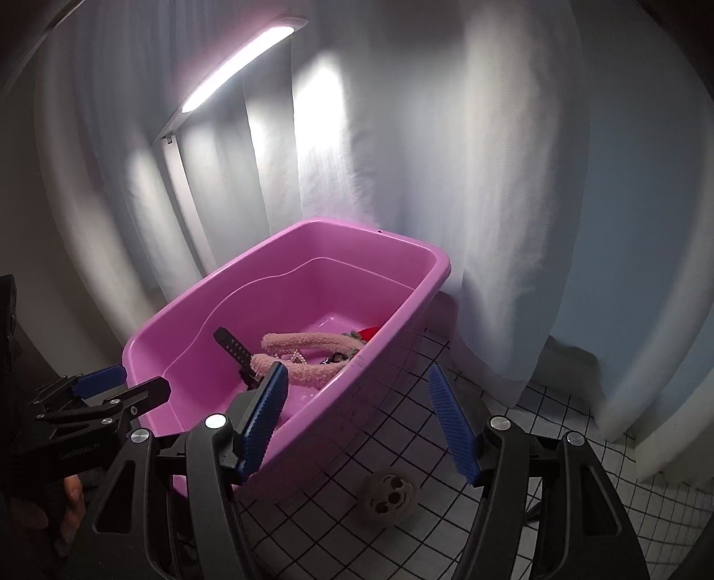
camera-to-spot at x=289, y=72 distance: 0.290m
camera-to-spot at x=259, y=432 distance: 0.078m
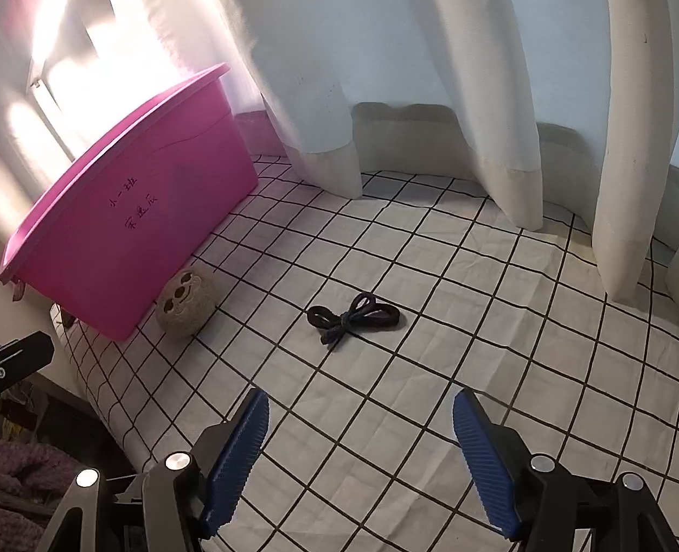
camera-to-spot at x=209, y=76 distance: 0.315m
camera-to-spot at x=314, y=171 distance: 0.377m
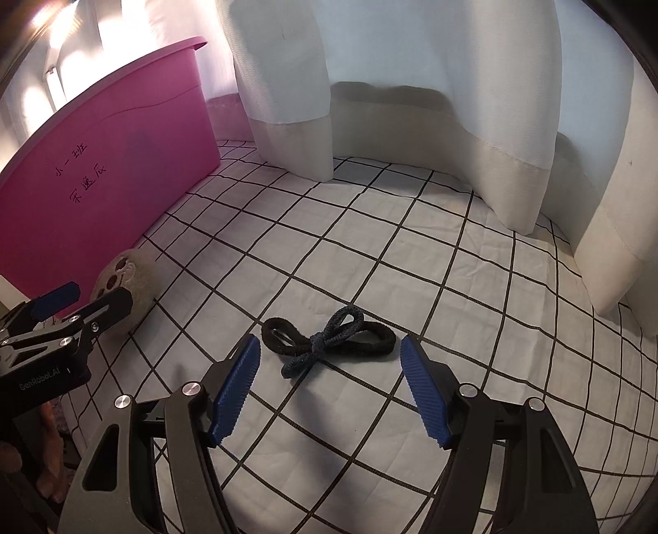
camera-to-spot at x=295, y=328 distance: 0.146m
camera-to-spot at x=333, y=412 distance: 0.121m
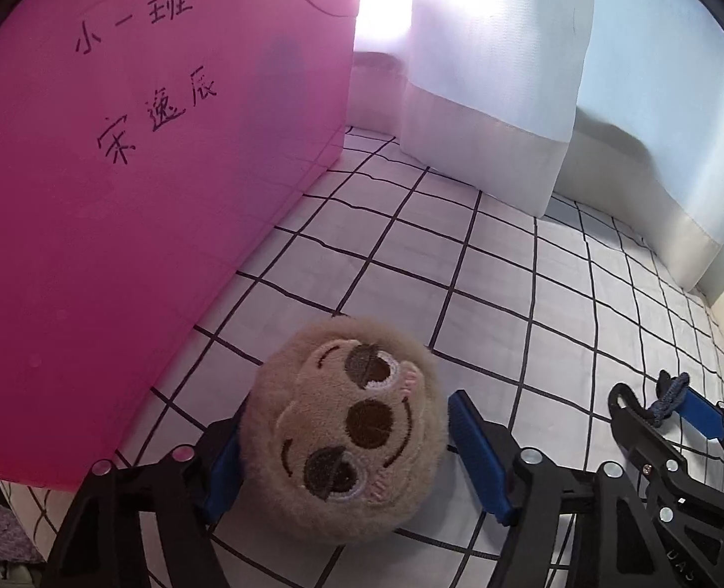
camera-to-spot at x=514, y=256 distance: 0.176m
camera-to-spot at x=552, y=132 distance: 0.154m
